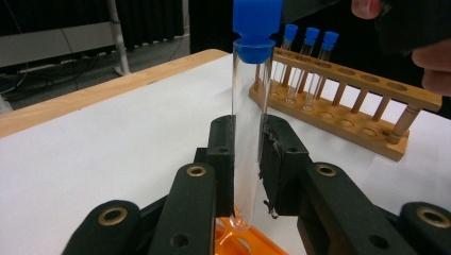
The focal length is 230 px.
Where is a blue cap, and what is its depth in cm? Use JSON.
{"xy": [331, 35], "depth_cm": 29.4}
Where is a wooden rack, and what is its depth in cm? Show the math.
Position in the image: (381, 135)
Edge pixels: (338, 135), (360, 71)
Apparent size = sqrt((360 - 338)^2 + (135 - 71)^2) = 68 px
Actual size ≈ 9.0 cm
Depth = focal length * actual size / apparent size = 230 * 9.0 / 68 = 30.4 cm
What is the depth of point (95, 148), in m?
0.280
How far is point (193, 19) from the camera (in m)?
1.424
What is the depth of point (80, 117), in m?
0.327
